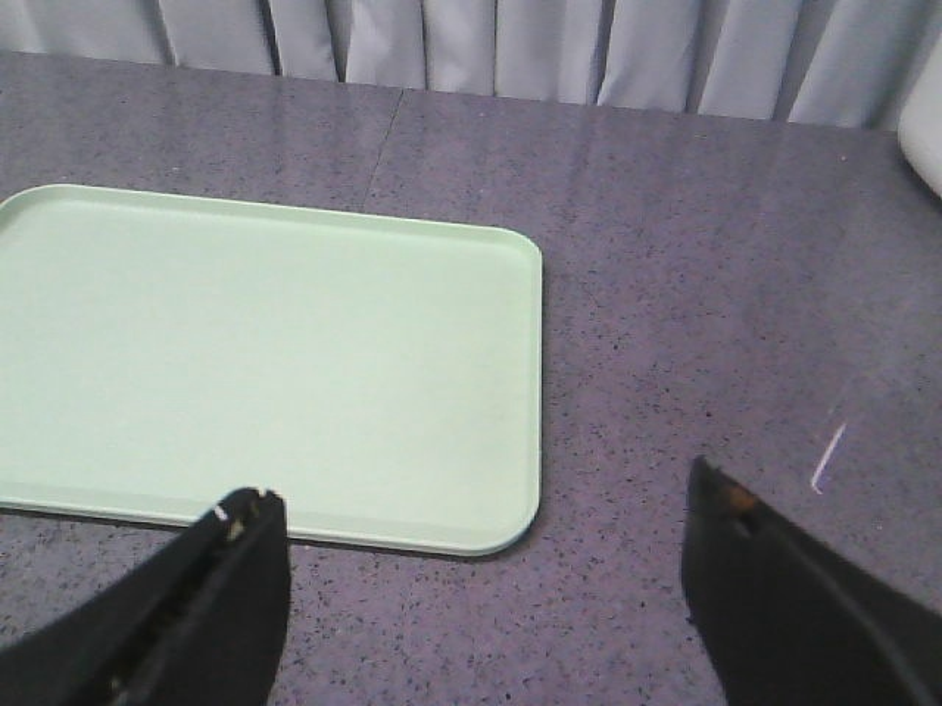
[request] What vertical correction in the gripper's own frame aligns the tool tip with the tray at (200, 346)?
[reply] Down by 84 millimeters
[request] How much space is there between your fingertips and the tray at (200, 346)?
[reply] Around 347 millimeters
